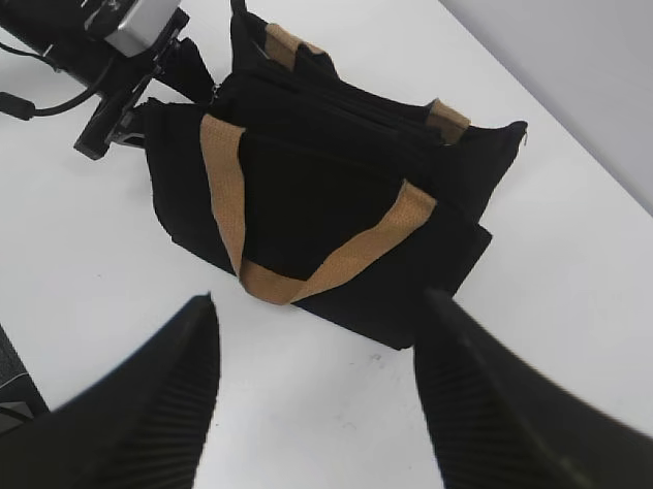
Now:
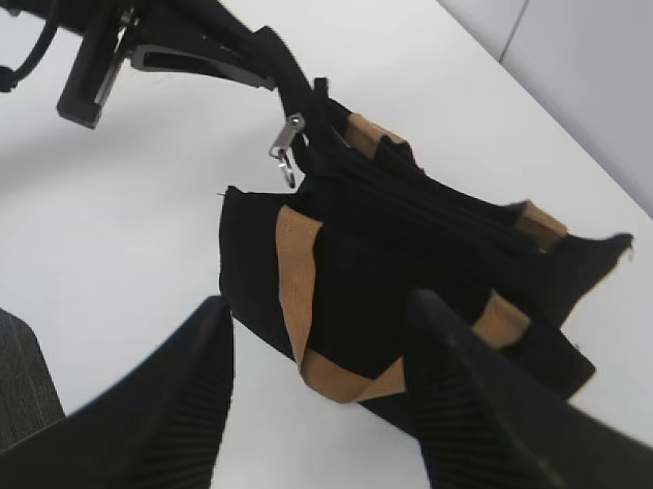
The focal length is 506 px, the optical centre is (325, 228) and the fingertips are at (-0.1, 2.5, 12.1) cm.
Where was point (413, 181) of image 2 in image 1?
[332, 86]
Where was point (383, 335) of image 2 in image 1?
[312, 237]
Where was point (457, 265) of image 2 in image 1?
[373, 160]
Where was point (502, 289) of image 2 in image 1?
[413, 178]
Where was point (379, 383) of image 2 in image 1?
[311, 284]
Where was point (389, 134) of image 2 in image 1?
[306, 44]
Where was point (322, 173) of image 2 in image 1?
[240, 79]
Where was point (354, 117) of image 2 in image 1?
[271, 26]
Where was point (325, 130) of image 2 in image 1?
[247, 45]
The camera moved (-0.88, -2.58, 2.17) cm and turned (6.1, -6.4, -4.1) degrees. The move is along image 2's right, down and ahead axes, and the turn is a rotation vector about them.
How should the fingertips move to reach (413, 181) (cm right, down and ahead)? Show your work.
Match in image 1: (332, 86)
Lens distortion: small
Corrected for the turn = (332, 86) rotated by (-6.1, 6.4, 4.1) degrees = (396, 145)
Disparity in y = 145 - 181 = -36 px
Pixels from centre = 145 - 228 = -83 px
Depth = (focal length × move down - pixels from centre × move ahead) / disparity = (506 × (-2.58) - (-83) × 2.17) / (-36) = (-1305.48 - (-180.11)) / (-36) = -1125.37 / (-36) = 31.3 cm
Right of the camera = (x - centre x) × depth / focal length = (413 - 325) × 31.3 / 506 = 5.4 cm
Down from the camera = (y - centre y) × depth / focal length = (181 - 228) × 31.3 / 506 = -2.9 cm
From the fingertips = (right, down, depth) - fingertips = (5.4, -2.9, 31.3) - (-0.1, 2.5, 12.1) = (5.5, -5.4, 19.2) cm
Between the fingers? no
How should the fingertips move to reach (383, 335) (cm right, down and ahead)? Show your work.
Match in image 1: (312, 237)
Lens distortion: small
Corrected for the turn = (312, 237) rotated by (-6.1, 6.4, 4.1) degrees = (366, 292)
Disparity in y = 292 - 335 = -43 px
Pixels from centre = 292 - 228 = 64 px
Depth = (focal length × move down - pixels from centre × move ahead) / disparity = (506 × (-2.58) - 64 × 2.17) / (-43) = (-1305.48 - 138.88) / (-43) = -1444.36 / (-43) = 33.6 cm
Right of the camera = (x - centre x) × depth / focal length = (383 - 325) × 33.6 / 506 = 3.9 cm
Down from the camera = (y - centre y) × depth / focal length = (335 - 228) × 33.6 / 506 = 7.1 cm
From the fingertips = (right, down, depth) - fingertips = (3.9, 7.1, 33.6) - (-0.1, 2.5, 12.1) = (4.0, 4.6, 21.5) cm
Between the fingers? no
